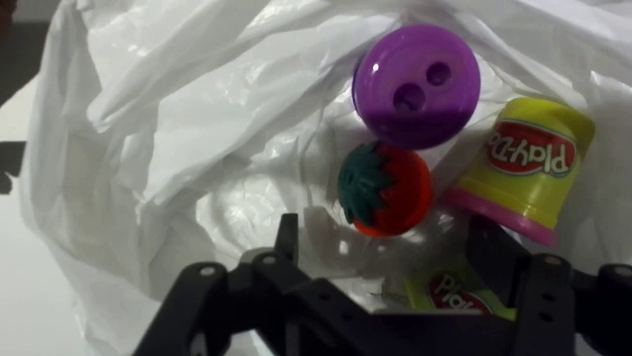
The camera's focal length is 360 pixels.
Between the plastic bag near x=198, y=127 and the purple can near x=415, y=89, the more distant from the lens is the plastic bag.
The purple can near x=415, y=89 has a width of 44 millimetres.
